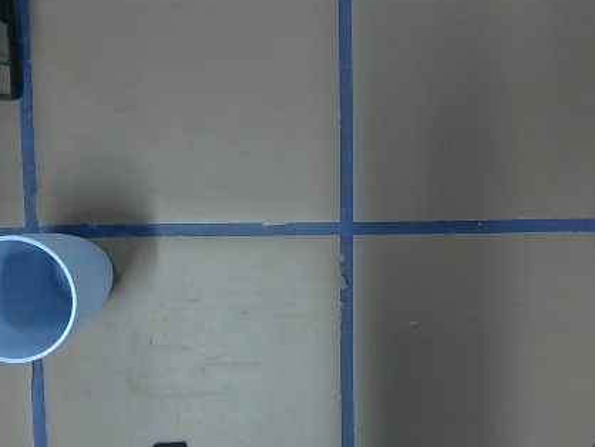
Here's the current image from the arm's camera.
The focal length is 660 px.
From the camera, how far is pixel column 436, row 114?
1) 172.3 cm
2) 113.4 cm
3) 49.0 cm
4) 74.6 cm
3)
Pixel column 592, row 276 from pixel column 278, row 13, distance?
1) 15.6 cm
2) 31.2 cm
2)
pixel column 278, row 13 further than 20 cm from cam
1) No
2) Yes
2)
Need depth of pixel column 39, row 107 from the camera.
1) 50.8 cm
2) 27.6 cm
1)
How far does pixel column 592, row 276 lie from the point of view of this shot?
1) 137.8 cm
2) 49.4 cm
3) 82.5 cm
2)
